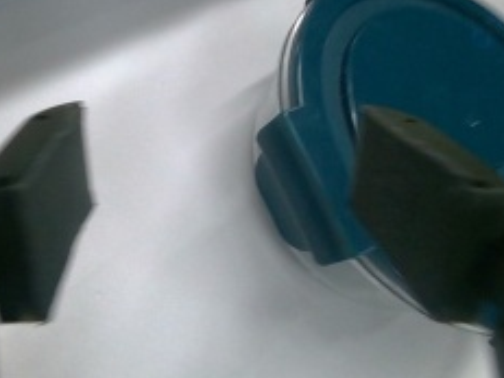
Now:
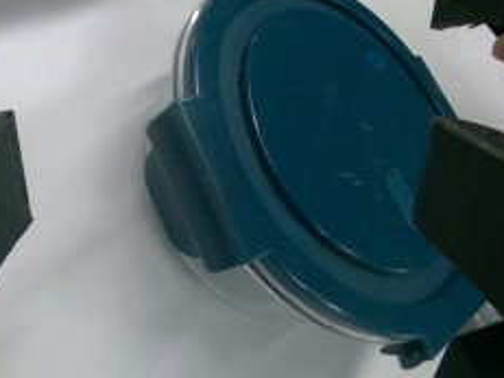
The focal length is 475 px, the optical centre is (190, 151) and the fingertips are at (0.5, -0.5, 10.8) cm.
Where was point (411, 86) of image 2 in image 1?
out of view
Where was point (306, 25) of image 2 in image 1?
[407, 22]
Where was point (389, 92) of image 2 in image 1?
[499, 84]
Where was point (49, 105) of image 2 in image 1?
[164, 113]
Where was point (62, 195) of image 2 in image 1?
[179, 194]
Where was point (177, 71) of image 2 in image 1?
[282, 81]
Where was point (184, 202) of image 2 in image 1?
[295, 203]
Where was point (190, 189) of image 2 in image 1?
[300, 191]
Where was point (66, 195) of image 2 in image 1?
[183, 194]
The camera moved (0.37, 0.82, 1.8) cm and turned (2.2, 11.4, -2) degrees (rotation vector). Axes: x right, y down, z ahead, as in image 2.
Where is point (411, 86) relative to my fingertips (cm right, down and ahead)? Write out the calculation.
Match in image 1: out of view, so can't triangulate
Estimated depth ~ 20.8 cm
Right of the camera = (x - centre x) * depth / focal length = (411 - 190) * 20.8 / 475 = 9.7 cm
Down from the camera = (y - centre y) * depth / focal length = (86 - 151) * 20.8 / 475 = -2.8 cm
Offset = (right, down, depth) - fingertips = (9.7, -2.8, 20.8) - (0.5, -0.5, 10.8) = (9.2, -2.3, 10.0) cm
Between the fingers? no
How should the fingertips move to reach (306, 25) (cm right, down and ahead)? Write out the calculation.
Match in image 1: (407, 22)
Lens distortion: small
Corrected for the turn = (407, 22) rotated by (-2.2, -11.4, 2) degrees = (303, 55)
Parallax in y = 55 - 25 = 30 px
Pixels from centre = 55 - 151 = -96 px
Depth = (focal length * move down - pixels from centre * move ahead) / parallax = (475 * 0.82 - (-96) * 1.8) / 30 = (389.5 - (-172.8)) / 30 = 562.3 / 30 = 18.7 cm
Right of the camera = (x - centre x) * depth / focal length = (306 - 190) * 18.7 / 475 = 4.6 cm
Down from the camera = (y - centre y) * depth / focal length = (25 - 151) * 18.7 / 475 = -5.0 cm
Offset = (right, down, depth) - fingertips = (4.6, -5.0, 18.7) - (0.5, -0.5, 10.8) = (4.1, -4.5, 7.9) cm
Between the fingers? no
